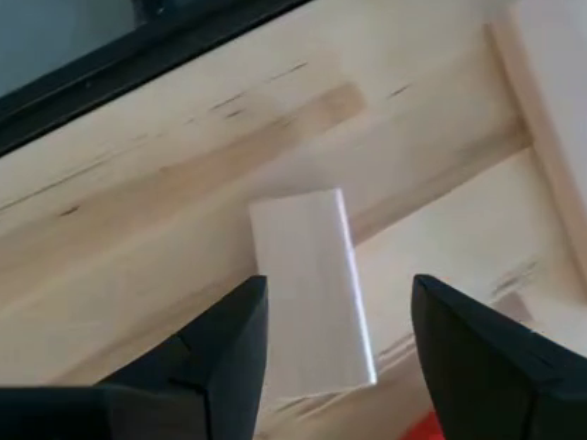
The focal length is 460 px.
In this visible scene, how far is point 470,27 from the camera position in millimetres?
182

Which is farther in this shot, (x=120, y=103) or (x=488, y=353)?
(x=120, y=103)

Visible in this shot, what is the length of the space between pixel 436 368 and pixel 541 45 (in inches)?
5.44

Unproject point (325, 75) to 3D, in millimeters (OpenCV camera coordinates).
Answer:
(13, -57, 178)

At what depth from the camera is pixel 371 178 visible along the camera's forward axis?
0.173 meters

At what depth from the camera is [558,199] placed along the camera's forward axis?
6.71 inches

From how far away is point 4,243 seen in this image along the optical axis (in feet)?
0.551

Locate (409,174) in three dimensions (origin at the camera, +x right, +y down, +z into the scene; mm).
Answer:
(45, -18, 174)

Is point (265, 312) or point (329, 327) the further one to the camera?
point (329, 327)

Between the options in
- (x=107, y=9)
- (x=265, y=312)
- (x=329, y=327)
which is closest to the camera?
(x=265, y=312)

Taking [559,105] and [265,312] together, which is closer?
[265,312]

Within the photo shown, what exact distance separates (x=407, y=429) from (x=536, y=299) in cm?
6.8

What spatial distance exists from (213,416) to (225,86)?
5.49 inches

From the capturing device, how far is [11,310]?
6.49 inches

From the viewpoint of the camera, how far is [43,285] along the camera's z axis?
0.166 metres

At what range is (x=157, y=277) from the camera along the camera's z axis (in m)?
0.167

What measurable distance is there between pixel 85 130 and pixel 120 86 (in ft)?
0.070

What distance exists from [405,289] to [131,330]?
10.0cm

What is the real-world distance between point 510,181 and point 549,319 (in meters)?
0.054

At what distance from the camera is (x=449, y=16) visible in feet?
0.599

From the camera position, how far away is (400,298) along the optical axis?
0.167 meters

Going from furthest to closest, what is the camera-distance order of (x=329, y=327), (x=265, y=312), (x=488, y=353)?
(x=329, y=327) > (x=265, y=312) > (x=488, y=353)

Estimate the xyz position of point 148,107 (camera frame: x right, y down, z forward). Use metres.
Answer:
(-0.055, -0.043, 0.175)
